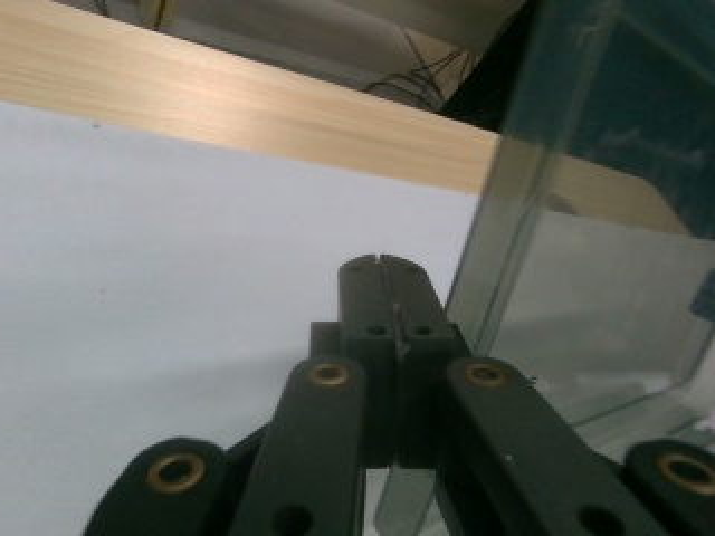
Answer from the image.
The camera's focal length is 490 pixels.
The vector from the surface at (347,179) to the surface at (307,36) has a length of 1608mm.
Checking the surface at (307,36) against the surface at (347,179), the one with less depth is the surface at (347,179).
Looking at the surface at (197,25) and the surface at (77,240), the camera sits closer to the surface at (77,240).
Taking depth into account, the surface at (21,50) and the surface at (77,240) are 119mm apart.
